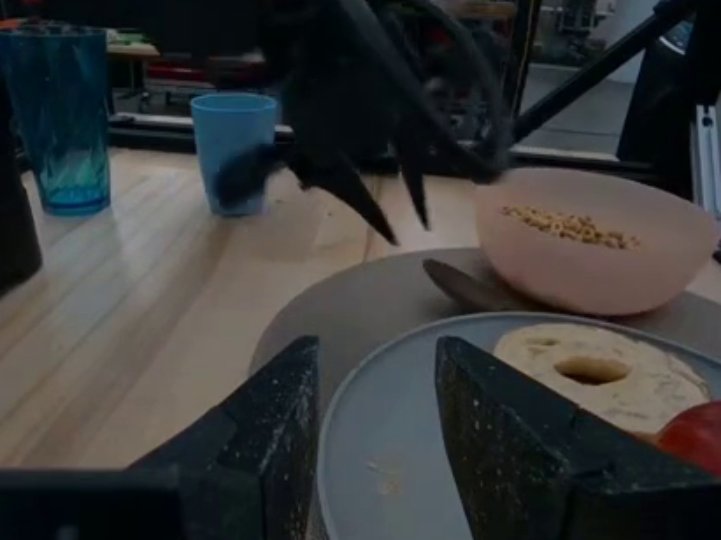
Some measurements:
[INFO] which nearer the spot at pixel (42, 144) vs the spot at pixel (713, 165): the spot at pixel (42, 144)
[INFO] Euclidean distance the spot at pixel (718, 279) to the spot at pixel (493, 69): 32.0 centimetres
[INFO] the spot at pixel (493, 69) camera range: 31.0 centimetres
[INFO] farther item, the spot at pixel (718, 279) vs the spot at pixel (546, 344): the spot at pixel (718, 279)
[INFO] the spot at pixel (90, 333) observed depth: 35.3 centimetres
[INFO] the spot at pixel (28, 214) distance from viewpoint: 40.2 centimetres
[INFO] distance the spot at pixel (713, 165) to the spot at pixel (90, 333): 61.6 centimetres
